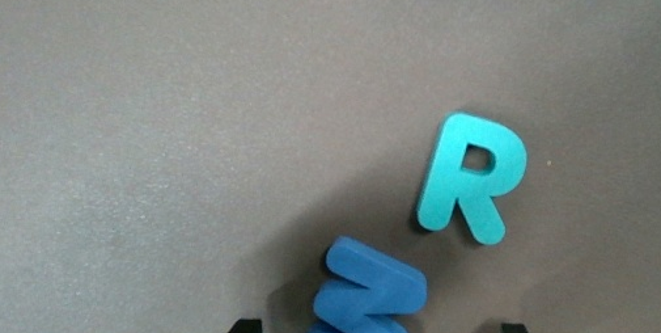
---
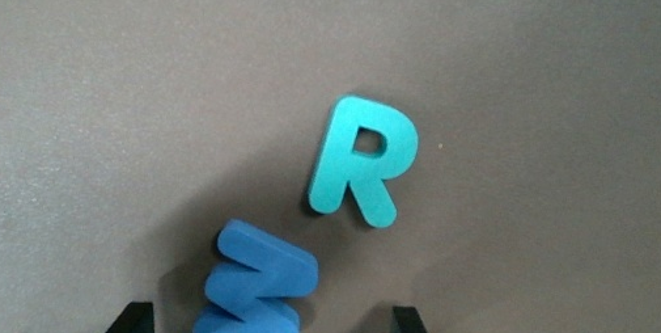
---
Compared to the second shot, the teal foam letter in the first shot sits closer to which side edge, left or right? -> right
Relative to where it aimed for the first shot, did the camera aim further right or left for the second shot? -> right
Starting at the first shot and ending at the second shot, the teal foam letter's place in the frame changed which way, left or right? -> left
